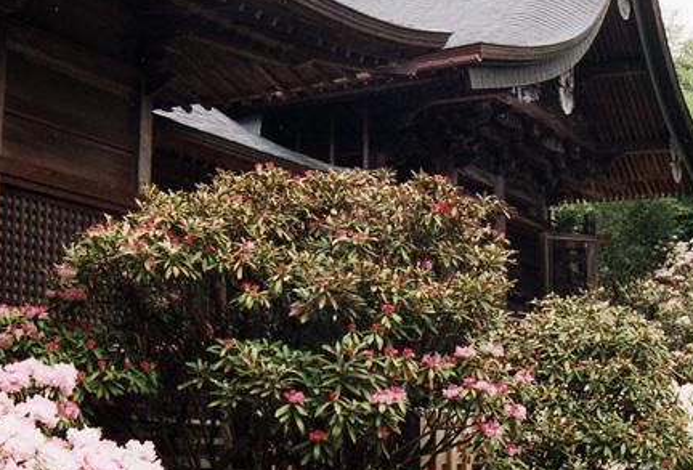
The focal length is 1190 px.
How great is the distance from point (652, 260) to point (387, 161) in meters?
17.6

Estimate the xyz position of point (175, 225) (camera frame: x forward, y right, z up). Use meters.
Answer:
(5.47, -0.77, 0.04)

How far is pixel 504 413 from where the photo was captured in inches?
215

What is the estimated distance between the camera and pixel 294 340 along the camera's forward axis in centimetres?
560

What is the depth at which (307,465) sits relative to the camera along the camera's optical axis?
223 inches

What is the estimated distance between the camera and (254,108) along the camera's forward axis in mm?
10477

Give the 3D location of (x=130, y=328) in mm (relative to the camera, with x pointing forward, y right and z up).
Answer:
(5701, -1017, -439)

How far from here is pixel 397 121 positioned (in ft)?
33.2

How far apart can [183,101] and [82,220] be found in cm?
176

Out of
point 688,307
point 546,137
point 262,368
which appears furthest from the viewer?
point 688,307

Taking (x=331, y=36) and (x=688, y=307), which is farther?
(x=688, y=307)

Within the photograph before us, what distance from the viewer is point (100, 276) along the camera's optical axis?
5558 mm

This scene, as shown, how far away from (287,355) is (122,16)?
9.85ft

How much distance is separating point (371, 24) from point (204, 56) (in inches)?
47.3

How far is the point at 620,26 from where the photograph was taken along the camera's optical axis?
1285cm

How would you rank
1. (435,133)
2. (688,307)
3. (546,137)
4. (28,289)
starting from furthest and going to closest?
(688,307), (546,137), (435,133), (28,289)

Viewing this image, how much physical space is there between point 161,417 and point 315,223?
1.20 meters

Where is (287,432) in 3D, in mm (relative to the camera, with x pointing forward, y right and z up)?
(5450, -264, -896)

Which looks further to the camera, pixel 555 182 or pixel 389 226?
pixel 555 182

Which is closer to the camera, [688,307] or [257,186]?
[257,186]

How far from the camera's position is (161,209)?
5.52m

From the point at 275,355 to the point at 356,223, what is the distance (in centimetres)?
83

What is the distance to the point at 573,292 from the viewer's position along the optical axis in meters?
13.7
